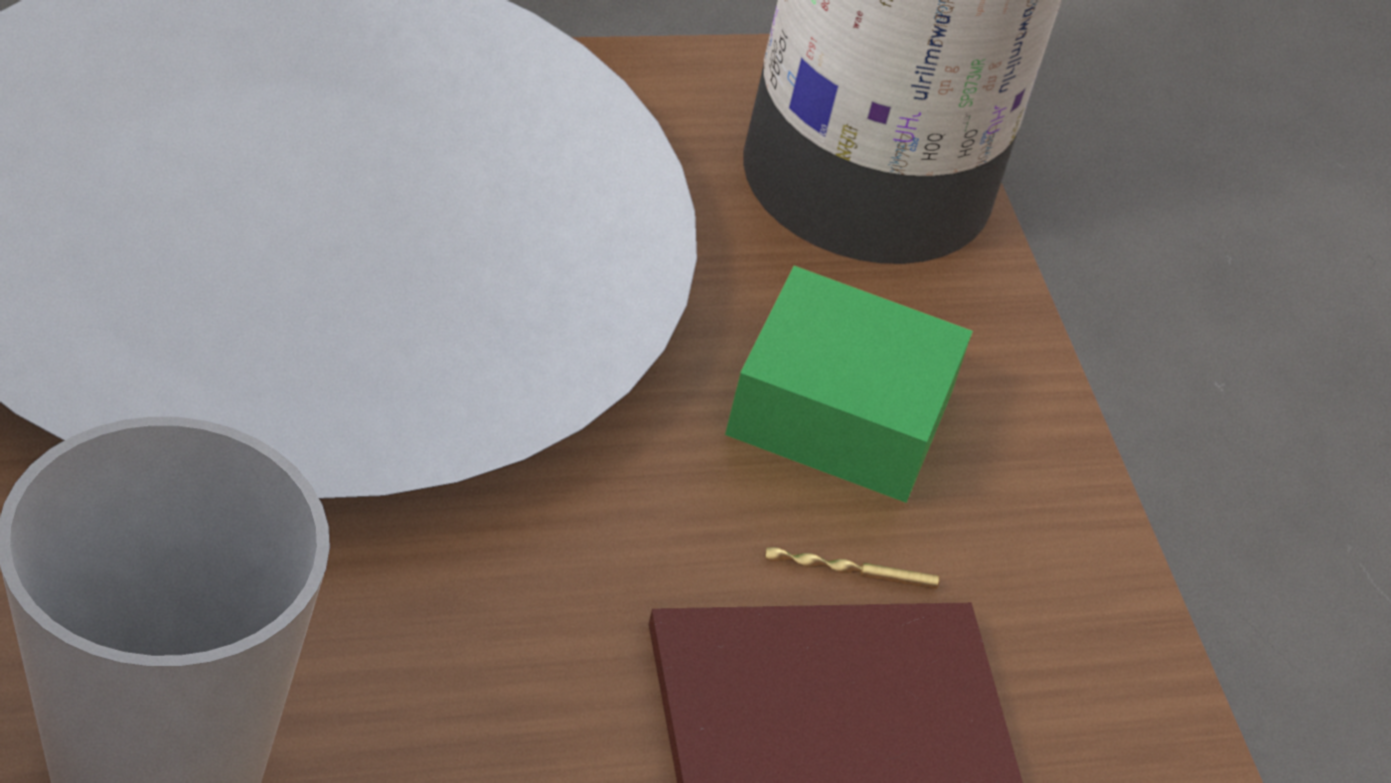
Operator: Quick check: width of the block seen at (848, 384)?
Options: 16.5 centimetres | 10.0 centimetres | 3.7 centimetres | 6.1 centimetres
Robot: 6.1 centimetres
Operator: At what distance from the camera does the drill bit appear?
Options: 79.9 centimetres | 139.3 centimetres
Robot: 79.9 centimetres
